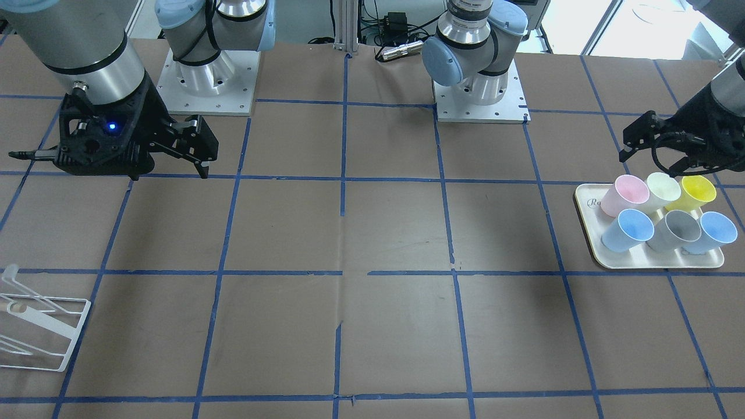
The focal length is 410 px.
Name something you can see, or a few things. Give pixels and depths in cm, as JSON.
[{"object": "grey plastic cup", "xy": [677, 230], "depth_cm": 88.6}, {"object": "pink plastic cup", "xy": [626, 192], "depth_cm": 93.4}, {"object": "white plastic tray", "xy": [589, 198], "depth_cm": 97.6}, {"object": "white wire cup rack", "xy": [37, 331], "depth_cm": 76.6}, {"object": "yellow plastic cup", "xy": [696, 192], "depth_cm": 93.7}]
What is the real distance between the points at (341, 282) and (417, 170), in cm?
33.8
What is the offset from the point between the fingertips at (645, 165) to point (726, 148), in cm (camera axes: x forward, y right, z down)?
-17.8, -1.4, -0.2
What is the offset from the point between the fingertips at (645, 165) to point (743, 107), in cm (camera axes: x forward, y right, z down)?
-18.1, 0.5, -5.2
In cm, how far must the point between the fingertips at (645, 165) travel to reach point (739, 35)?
25.0
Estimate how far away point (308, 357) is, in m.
0.766
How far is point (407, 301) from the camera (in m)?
0.829
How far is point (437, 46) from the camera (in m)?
0.881
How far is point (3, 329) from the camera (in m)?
0.764
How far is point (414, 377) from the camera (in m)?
0.758
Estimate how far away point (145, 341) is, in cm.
76.8
